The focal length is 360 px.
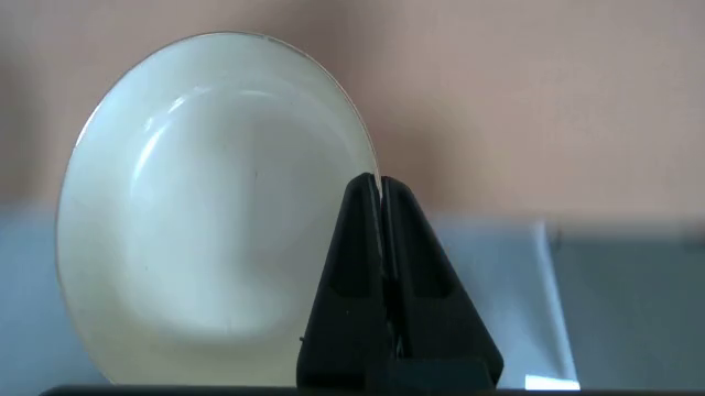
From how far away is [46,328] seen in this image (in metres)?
0.598

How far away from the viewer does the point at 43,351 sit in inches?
23.39

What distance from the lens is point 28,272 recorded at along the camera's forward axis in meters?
0.570

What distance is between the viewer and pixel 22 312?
0.567 metres

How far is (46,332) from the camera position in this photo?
59.8 cm

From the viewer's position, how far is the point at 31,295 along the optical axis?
22.71 inches
